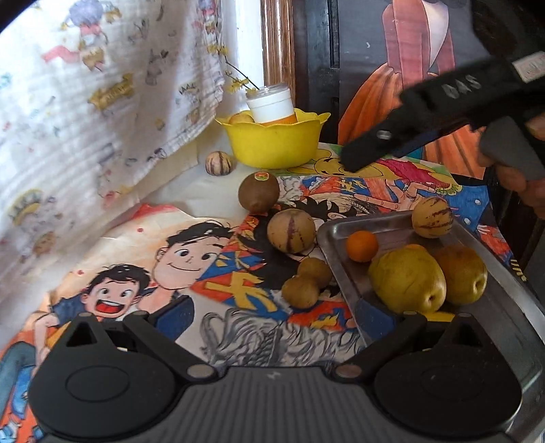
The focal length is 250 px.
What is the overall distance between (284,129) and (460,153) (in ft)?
2.349

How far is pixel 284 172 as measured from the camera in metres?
0.464

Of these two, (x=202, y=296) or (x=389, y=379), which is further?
(x=202, y=296)

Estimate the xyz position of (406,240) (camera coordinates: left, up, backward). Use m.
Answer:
(-0.156, -0.004, -0.269)

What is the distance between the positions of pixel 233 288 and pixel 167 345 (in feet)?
0.473

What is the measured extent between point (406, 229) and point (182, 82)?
0.386 m

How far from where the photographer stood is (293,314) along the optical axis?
7.67 inches

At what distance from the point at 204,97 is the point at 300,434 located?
45.9 centimetres

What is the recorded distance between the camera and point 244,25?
1.497ft

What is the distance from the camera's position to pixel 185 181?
16.46 inches

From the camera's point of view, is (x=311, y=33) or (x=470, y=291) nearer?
(x=470, y=291)

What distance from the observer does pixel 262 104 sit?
1.309 feet

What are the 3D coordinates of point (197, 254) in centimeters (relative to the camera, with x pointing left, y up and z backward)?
(8.3, -1.9, -26.5)

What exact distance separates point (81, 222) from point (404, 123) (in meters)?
0.279

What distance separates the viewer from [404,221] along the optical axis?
291mm

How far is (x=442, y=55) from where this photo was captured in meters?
0.513

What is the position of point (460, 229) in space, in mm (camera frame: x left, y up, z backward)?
(-238, 9, -260)

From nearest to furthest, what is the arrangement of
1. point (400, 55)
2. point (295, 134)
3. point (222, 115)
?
point (295, 134) → point (222, 115) → point (400, 55)

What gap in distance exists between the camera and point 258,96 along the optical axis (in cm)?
39.4

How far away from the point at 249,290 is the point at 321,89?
726mm

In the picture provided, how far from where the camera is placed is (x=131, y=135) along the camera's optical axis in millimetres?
245

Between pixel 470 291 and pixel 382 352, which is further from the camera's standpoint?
pixel 470 291

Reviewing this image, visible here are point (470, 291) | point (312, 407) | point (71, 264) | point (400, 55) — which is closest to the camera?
point (312, 407)
